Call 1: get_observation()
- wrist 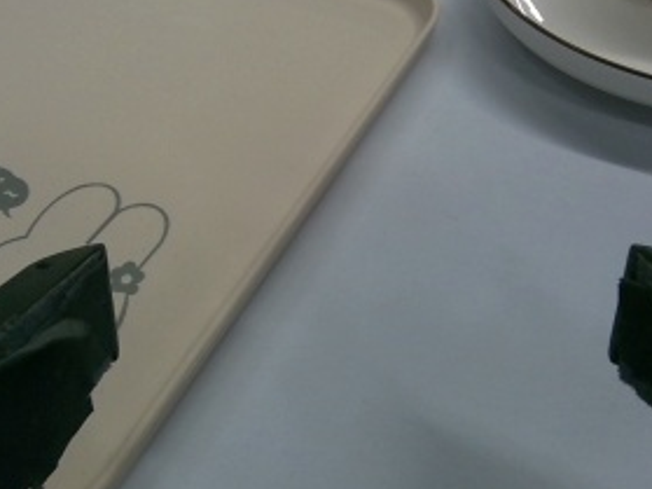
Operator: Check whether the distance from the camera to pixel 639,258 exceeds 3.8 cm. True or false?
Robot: true
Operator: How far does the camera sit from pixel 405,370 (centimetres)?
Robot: ~15 cm
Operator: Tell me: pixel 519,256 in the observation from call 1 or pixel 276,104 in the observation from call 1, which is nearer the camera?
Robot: pixel 519,256 in the observation from call 1
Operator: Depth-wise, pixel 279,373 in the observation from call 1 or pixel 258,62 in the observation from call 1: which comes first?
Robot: pixel 279,373 in the observation from call 1
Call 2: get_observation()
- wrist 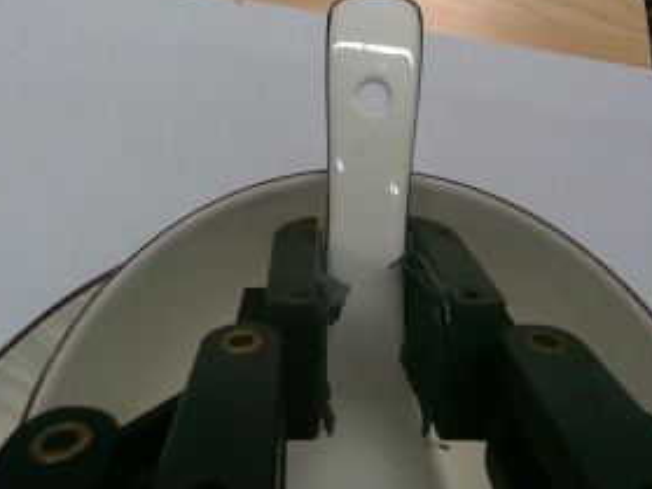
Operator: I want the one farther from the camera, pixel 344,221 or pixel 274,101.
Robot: pixel 274,101
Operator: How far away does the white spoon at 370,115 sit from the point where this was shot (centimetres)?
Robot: ~9 cm
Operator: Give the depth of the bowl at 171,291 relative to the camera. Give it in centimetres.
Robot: ~10 cm
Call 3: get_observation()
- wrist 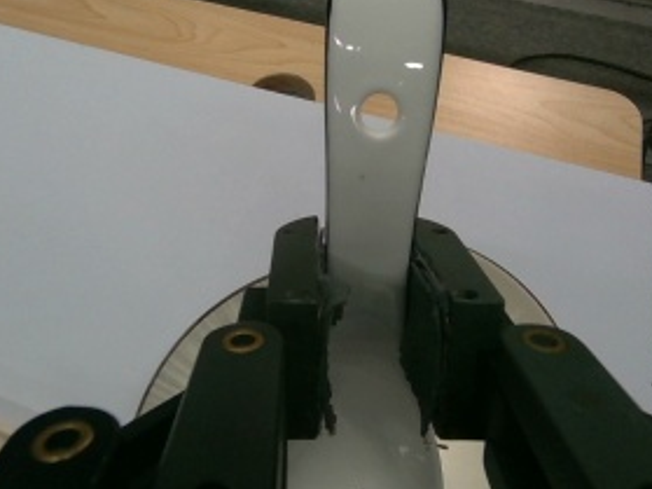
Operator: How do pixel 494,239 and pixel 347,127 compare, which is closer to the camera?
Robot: pixel 347,127
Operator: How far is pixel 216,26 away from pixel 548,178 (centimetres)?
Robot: ~28 cm
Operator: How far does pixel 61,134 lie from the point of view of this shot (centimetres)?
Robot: ~32 cm
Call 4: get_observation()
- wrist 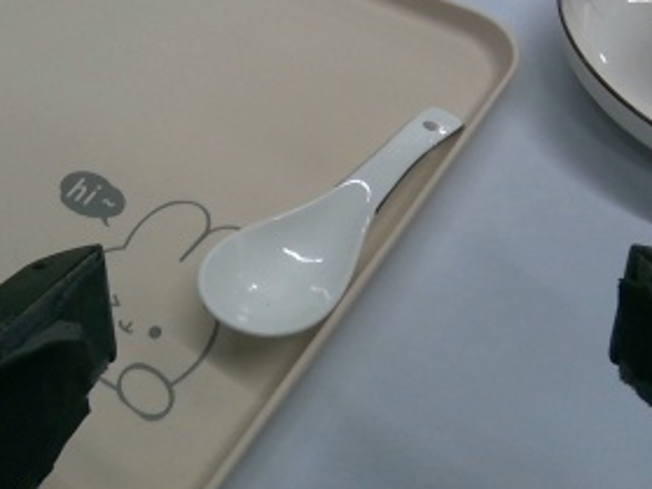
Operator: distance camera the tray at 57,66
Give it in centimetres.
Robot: ~25 cm
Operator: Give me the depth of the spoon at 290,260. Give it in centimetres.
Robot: ~18 cm
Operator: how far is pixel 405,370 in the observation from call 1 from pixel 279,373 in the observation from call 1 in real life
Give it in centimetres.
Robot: ~4 cm
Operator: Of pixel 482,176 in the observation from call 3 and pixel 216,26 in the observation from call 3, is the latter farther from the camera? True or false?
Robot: true
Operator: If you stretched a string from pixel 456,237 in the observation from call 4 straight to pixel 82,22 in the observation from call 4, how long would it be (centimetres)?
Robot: ~22 cm
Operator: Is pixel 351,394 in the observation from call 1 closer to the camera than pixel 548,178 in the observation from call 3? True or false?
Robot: true
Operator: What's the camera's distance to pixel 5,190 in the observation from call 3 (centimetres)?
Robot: ~30 cm
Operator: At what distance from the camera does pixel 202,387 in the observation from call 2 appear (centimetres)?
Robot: ~6 cm
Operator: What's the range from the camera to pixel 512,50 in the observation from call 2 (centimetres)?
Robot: ~21 cm
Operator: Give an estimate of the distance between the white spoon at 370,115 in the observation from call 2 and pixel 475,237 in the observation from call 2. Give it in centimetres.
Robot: ~3 cm
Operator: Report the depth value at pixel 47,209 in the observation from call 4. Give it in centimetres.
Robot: ~20 cm
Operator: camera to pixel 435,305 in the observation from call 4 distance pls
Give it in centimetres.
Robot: ~18 cm
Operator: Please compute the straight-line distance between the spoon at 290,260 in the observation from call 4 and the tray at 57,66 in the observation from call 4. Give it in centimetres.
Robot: ~17 cm
